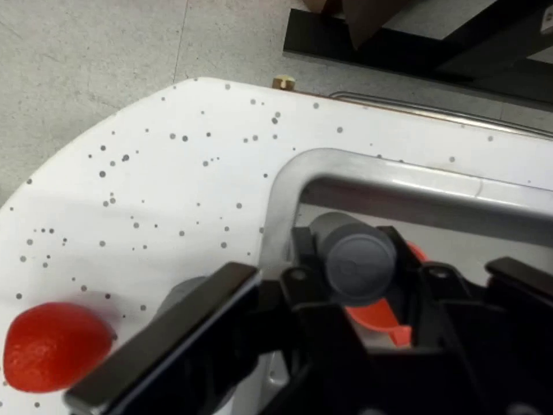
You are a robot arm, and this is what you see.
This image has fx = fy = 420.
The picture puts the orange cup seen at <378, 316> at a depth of 248 millimetres.
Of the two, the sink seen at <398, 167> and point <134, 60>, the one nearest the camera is the sink seen at <398, 167>.
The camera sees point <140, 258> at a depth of 225 millimetres.
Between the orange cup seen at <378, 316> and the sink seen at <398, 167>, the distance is 89 millimetres.
